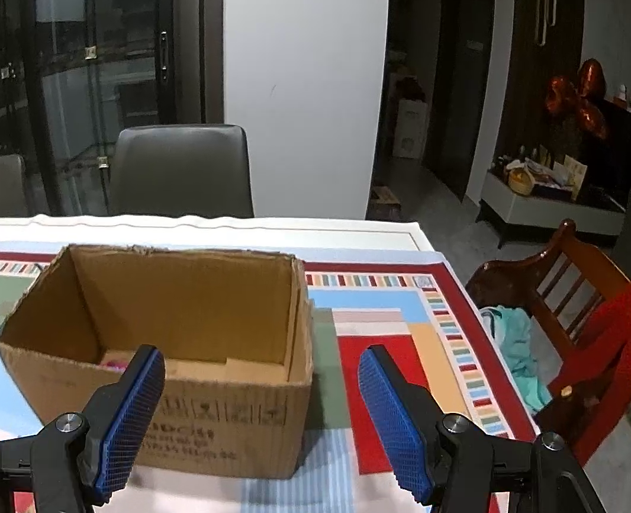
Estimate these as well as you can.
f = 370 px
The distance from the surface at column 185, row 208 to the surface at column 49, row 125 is 3.5 feet.
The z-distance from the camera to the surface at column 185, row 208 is 2.9 feet.
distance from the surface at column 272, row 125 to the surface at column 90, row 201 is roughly 3.3 feet
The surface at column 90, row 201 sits 5.0 feet from the camera.
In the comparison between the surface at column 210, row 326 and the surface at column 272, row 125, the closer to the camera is the surface at column 210, row 326.
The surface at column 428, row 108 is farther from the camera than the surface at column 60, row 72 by 6.7 feet.
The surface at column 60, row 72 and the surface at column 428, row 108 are 10.1 feet apart.
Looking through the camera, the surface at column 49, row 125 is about 4.2 feet away.
